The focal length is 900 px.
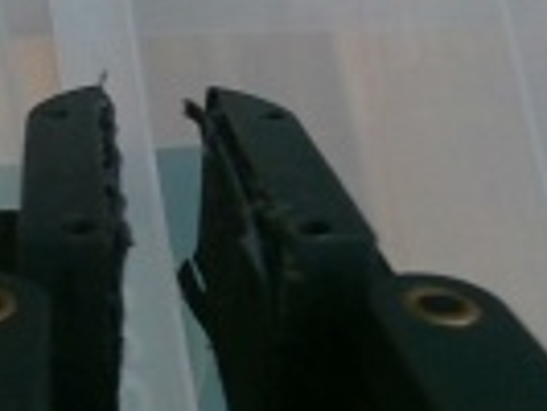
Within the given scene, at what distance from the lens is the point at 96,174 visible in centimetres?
8.7

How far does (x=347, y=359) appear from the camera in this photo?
0.246 feet

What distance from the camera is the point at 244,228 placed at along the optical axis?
85 mm

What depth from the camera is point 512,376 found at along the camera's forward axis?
65 mm
